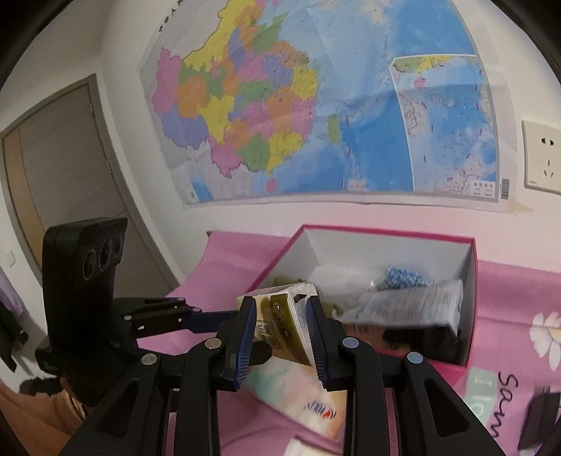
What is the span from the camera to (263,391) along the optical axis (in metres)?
0.197

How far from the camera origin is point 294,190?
0.398m

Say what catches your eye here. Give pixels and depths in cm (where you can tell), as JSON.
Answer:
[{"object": "pink box", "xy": [385, 232], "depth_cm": 28.1}, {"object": "clear plastic packet", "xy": [414, 304]}]

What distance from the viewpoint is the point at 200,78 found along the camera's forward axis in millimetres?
357

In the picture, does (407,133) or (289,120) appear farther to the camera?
(289,120)

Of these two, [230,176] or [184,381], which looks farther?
[230,176]

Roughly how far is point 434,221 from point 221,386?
12.66 inches

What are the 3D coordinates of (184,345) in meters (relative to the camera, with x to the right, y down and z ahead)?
(-0.185, 0.188, 0.354)

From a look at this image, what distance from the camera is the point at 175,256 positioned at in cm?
133.9

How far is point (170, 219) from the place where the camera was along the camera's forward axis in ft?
3.225

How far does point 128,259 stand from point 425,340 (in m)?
1.538

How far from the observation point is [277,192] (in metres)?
0.427

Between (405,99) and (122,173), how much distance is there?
1.534 metres

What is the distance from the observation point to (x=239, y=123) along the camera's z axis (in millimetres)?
379

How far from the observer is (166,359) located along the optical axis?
70 millimetres

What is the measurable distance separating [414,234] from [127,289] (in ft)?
5.099

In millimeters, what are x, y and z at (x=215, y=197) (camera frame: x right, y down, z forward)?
(-190, -142, 591)

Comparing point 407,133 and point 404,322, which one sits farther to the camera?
point 407,133
